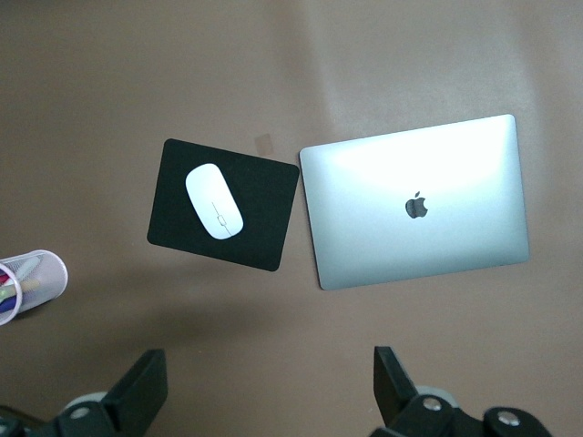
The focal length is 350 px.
To end up at the laptop, should the pink cup be nudged left or right? right
Starting at the laptop in the picture, would you move down or up to reach the pink cup? down
Is the laptop less broad than 20 in? Reply YES or NO. YES.
